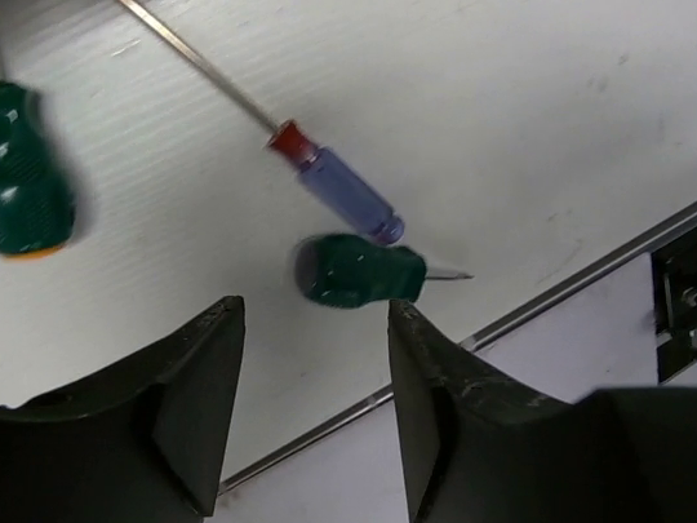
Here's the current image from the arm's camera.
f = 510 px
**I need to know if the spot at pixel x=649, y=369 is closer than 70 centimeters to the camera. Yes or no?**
Yes

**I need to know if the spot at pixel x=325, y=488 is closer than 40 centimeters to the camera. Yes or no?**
Yes

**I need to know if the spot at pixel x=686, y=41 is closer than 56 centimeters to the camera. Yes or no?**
Yes

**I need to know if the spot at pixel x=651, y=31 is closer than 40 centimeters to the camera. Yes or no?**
Yes

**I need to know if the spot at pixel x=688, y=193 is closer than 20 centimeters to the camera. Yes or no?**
No

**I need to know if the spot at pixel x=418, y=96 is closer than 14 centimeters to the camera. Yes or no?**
No

